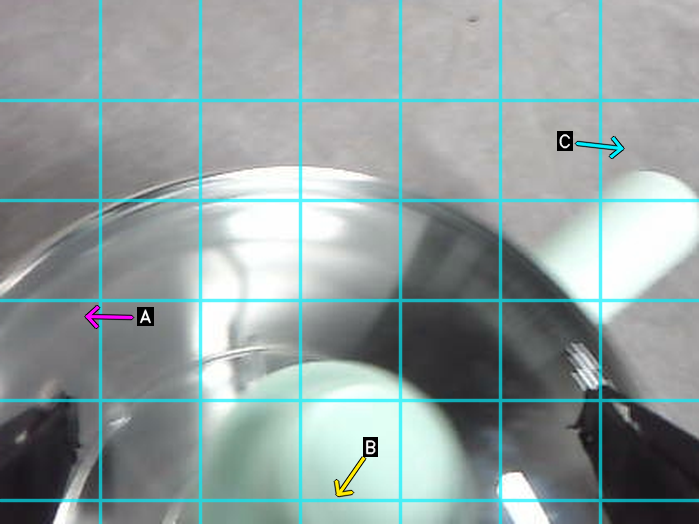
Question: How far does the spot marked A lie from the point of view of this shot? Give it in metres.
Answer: 0.161

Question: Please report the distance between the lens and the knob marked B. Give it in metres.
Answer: 0.111

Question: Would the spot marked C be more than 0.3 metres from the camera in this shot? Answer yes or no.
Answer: Yes

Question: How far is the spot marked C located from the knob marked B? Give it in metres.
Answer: 0.340

